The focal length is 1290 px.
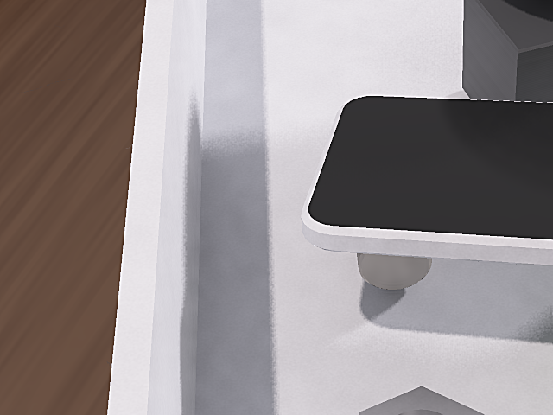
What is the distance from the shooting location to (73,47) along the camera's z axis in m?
0.514

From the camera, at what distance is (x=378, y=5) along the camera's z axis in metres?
0.514

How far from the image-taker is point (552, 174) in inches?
13.79

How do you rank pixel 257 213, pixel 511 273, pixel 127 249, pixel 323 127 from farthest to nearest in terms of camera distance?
pixel 323 127
pixel 257 213
pixel 511 273
pixel 127 249

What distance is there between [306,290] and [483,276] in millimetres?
54

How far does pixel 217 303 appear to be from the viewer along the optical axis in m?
0.393

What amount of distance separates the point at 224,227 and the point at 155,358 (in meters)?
0.136

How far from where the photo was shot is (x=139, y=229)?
0.312 metres

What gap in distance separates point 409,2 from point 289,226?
5.50 inches

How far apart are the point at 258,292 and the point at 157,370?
0.108 metres

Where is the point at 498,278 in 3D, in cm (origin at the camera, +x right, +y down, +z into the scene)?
(6.7, 2.2, 39.2)

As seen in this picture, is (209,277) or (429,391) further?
(209,277)

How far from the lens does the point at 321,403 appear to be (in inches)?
14.17

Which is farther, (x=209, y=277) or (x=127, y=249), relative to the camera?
(x=209, y=277)

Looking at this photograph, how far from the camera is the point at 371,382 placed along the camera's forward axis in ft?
1.195

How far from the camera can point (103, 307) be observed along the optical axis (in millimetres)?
400

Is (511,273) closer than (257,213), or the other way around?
(511,273)

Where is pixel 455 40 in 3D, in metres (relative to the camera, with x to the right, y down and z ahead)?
(0.068, -0.064, 0.491)

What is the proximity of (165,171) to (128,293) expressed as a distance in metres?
0.049

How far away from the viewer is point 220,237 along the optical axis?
1.366 ft

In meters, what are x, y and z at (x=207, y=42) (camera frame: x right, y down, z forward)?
(-0.027, -0.064, 0.503)

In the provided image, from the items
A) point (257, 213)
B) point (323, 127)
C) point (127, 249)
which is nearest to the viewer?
point (127, 249)

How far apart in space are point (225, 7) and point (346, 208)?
0.654 ft
